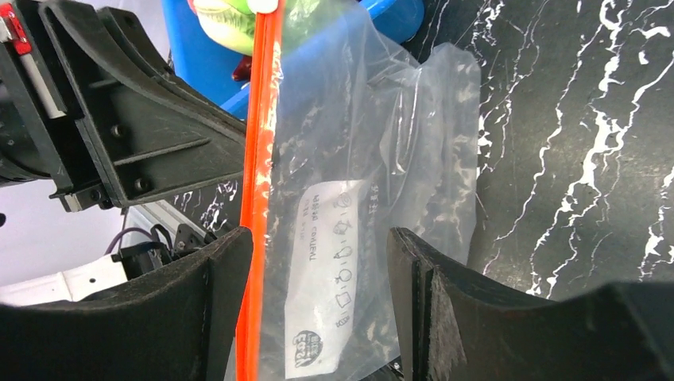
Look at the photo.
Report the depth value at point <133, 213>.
75.1 cm.
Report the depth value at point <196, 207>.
61.5 cm.
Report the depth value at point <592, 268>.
29.7 cm.
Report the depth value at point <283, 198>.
18.5 cm.
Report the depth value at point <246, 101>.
36.3 cm.
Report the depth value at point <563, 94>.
30.7 cm.
